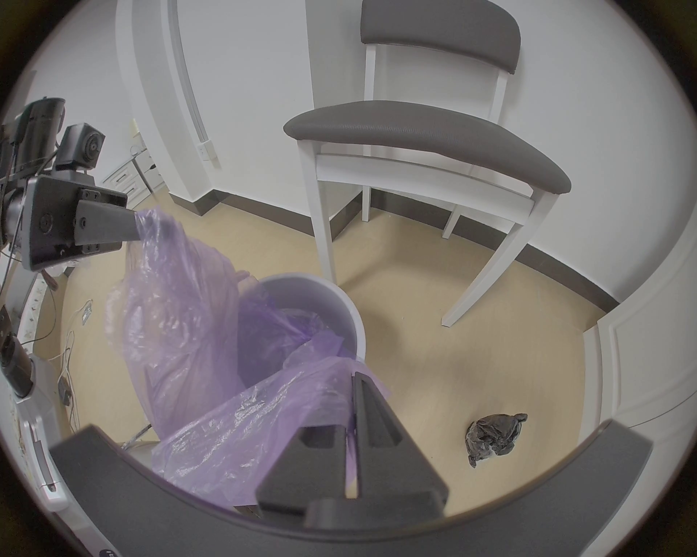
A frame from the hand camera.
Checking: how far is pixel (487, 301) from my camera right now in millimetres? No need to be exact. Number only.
514
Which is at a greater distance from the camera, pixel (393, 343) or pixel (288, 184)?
pixel (288, 184)
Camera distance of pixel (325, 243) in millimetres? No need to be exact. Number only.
375
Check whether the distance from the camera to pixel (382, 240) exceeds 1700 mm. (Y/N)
N.
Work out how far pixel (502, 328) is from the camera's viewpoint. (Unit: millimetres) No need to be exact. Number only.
457
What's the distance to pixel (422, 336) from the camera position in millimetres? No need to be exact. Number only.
468
